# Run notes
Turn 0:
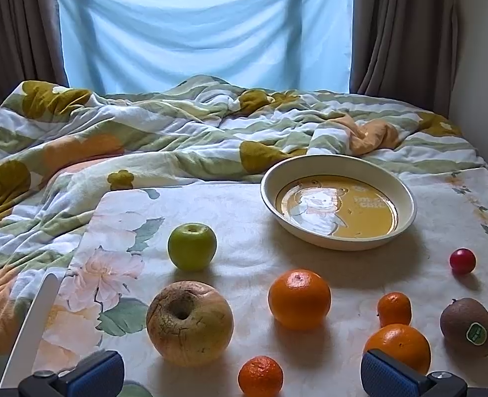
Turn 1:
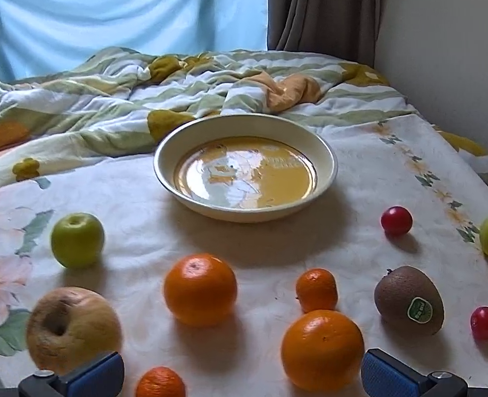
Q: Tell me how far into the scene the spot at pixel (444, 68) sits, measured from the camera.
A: 41.2 inches
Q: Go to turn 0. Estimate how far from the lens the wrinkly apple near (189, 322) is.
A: 10.6 inches
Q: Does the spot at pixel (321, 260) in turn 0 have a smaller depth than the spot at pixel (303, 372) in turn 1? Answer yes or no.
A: no
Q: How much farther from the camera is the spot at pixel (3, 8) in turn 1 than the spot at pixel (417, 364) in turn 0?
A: 37.1 inches
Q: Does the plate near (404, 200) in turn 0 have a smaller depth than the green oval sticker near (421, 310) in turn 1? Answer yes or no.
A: no
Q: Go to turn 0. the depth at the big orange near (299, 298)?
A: 12.2 inches
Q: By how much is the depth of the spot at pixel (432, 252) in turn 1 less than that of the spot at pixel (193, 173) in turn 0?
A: 22.3 inches
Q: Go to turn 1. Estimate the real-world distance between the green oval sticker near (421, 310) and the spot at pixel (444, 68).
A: 42.8 inches
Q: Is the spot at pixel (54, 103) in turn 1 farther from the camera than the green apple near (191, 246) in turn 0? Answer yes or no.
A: yes
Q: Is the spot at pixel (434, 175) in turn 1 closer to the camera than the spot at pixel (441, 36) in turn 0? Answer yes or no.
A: yes
